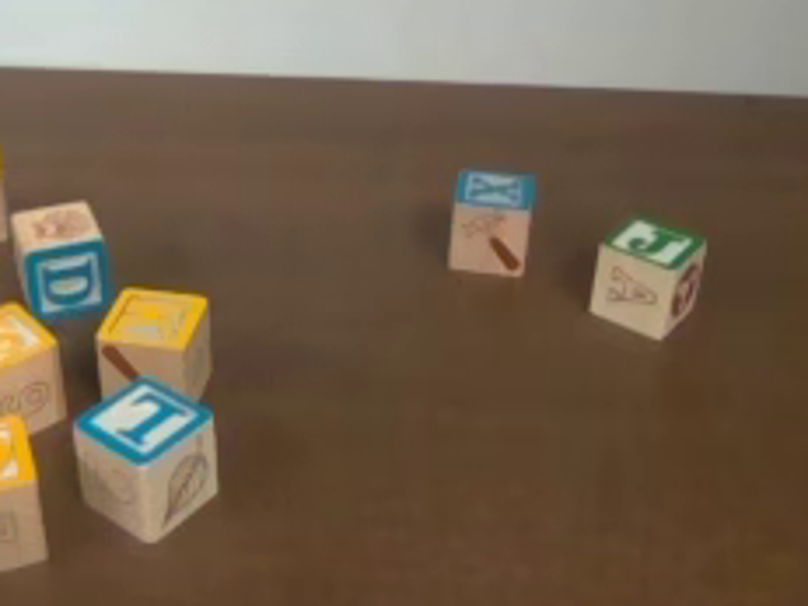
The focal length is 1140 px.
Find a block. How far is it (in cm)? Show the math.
Location: (152, 429)
Edges: (89, 503), (204, 411)
Size in pixels = √((204 - 89)² + (503 - 411)²) = 147 px
Actual size ≈ 4.4 cm
Distance from the camera = focal length × actual size / size in pixels = 1140 × 4.4 / 147 = 34.1 cm
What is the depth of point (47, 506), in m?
0.342
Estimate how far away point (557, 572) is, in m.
0.322
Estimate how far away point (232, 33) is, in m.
0.621
